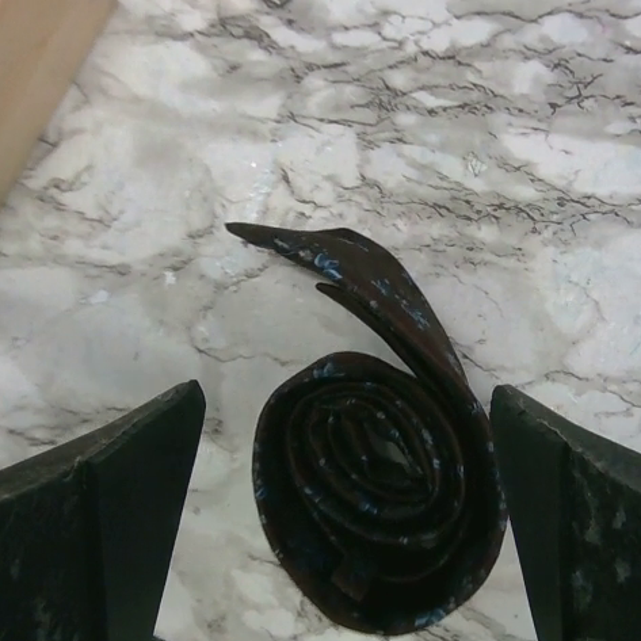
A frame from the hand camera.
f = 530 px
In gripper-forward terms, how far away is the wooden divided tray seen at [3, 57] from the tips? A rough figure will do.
7 inches

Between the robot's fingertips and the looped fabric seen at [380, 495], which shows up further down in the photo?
The looped fabric seen at [380, 495]

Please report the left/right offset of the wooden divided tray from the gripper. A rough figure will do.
Left 6 inches

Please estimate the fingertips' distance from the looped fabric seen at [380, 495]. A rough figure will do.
3 inches

